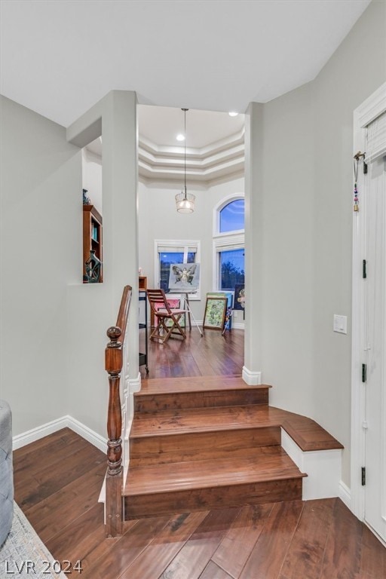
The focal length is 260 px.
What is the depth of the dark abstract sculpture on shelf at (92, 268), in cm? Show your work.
Opposite edges: (93, 250), (91, 282)
True size: about 36.6 cm
Size in the image = sqrt((93 - 91)^2 + (282 - 250)^2) = 32 px
Depth = focal length * true size / size in the image = 260 * 36.6 / 32 = 297.4 cm
